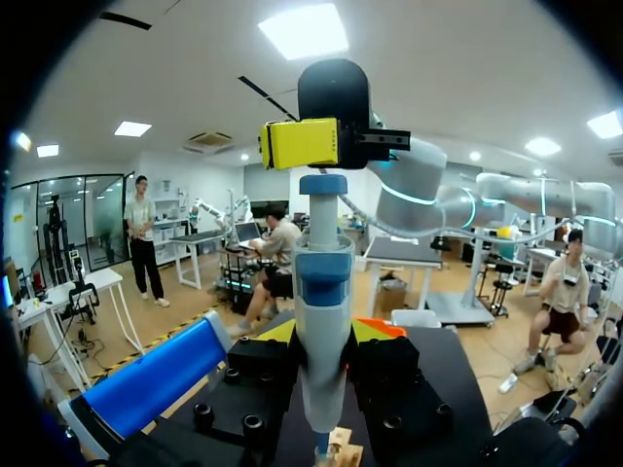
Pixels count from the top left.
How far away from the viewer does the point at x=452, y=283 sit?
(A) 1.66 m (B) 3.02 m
B
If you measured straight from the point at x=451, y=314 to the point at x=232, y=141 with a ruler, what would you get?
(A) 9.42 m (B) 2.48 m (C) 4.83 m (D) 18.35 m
C
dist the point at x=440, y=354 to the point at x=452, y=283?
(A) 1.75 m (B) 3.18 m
B
